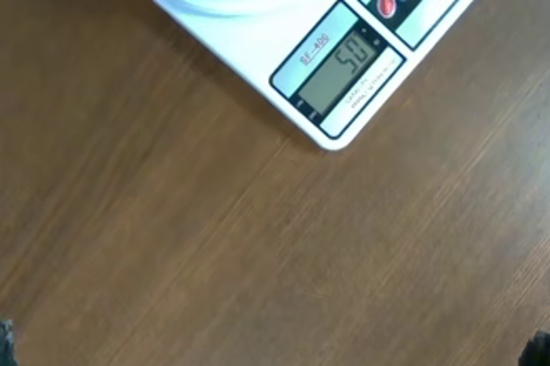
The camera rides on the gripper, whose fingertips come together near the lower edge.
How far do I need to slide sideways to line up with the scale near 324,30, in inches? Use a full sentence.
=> The lateral move that lines the hand up with the scale near 324,30 is 1.2 in to the right.
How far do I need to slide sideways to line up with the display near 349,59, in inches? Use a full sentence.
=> The lateral move that lines the hand up with the display near 349,59 is 1.8 in to the right.
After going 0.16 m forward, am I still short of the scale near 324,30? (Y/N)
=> Y
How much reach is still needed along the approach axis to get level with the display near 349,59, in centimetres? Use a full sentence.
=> The gripper's remaining advance to be level with the display near 349,59 is 25.3 cm.
